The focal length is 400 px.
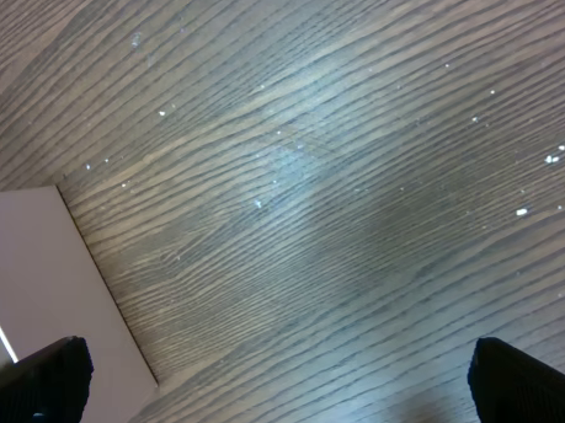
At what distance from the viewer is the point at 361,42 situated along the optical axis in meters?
0.268

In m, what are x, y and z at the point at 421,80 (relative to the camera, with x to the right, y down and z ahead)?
(0.092, -0.087, 0.265)

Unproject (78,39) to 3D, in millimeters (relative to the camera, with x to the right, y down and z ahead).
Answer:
(-156, -131, 299)

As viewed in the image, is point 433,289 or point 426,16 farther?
point 433,289

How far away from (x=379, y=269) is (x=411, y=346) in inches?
2.44

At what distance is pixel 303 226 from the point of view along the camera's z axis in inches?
11.51

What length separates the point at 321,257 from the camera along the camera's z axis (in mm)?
294

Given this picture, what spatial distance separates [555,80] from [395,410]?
0.830ft

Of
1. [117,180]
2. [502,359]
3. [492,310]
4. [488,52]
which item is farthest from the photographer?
[117,180]

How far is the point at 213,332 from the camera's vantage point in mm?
317

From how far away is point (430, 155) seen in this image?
0.890 feet

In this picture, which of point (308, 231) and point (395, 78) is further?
point (308, 231)

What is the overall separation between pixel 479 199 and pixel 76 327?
0.291m

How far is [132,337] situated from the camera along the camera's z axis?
0.329 metres

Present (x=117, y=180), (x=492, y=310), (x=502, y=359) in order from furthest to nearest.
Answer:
(x=117, y=180), (x=492, y=310), (x=502, y=359)

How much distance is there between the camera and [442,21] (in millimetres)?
258

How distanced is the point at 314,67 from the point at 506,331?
8.96 inches

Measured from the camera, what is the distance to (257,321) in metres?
0.309

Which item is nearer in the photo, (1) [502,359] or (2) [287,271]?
(1) [502,359]

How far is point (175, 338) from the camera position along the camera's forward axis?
1.060 feet

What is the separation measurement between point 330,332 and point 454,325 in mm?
89

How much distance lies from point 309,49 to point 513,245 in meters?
0.192

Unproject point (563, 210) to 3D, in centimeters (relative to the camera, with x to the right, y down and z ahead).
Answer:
(18.4, 0.0, 26.3)
